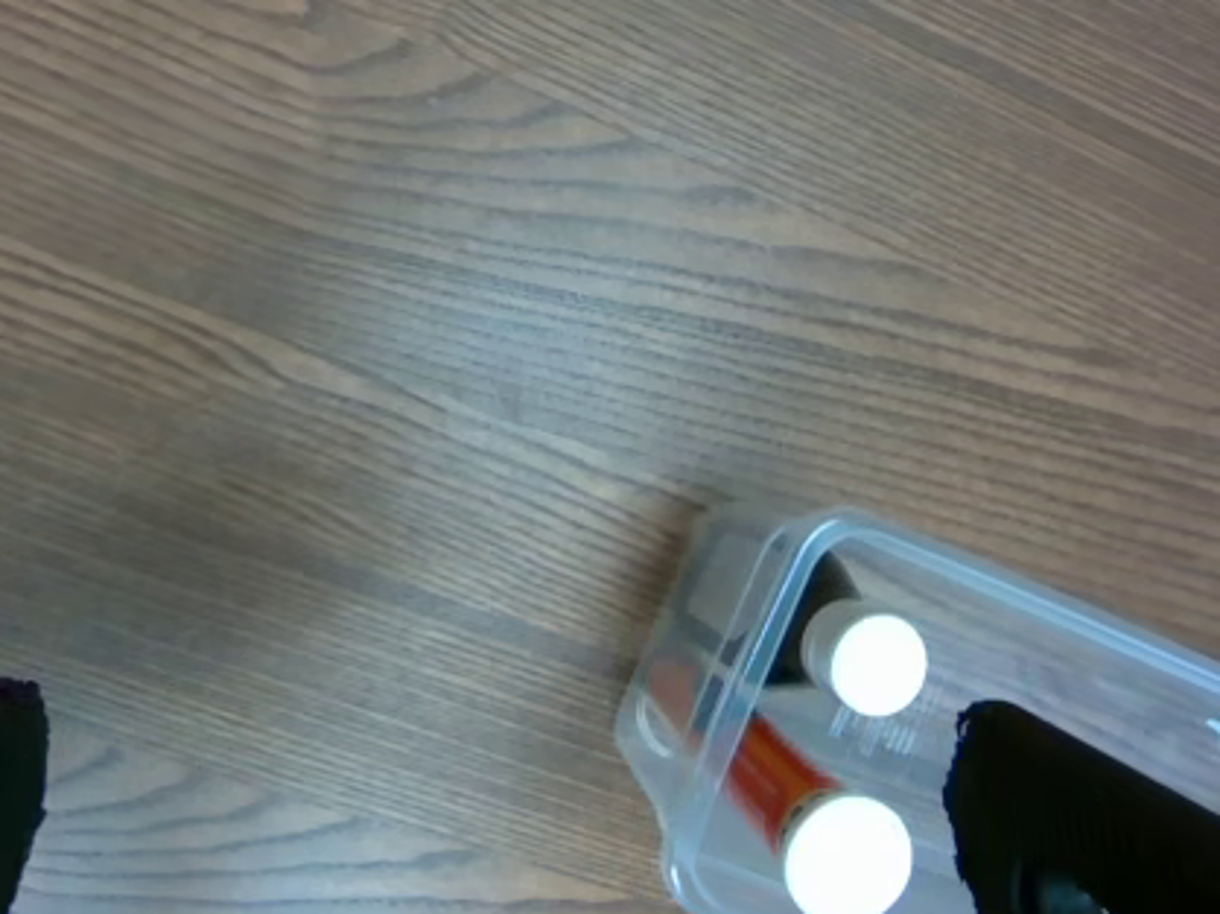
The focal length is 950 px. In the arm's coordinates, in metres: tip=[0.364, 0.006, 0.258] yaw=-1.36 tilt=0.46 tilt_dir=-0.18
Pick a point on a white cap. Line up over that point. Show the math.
White cap: at (850, 839)
Going straight down, the gripper lands at: (359, 467)
Gap right in the image ≈ 0.120 m
Gap up in the image ≈ -0.084 m
Image right, in the arm's axes = (cos(yaw), sin(yaw)) = (cos(-1.36), sin(-1.36)) = (0.209, -0.978)
Image up, in the arm's axes = (-sin(yaw), cos(yaw)) = (0.978, 0.209)
Move = gap right · image right + gap up · image up = 0.120 · (0.209, -0.978) + (-0.084) · (0.978, 0.209) = (-0.057, -0.135) m
Target = tip + move = (0.364, 0.006) + (-0.057, -0.135) = (0.307, -0.129) m
Distance to move = √((-0.057)² + (-0.135)²) = 0.147 m
Lined up to begin with (within 0.02 m)? 0.147 ≥ 0.02, so no
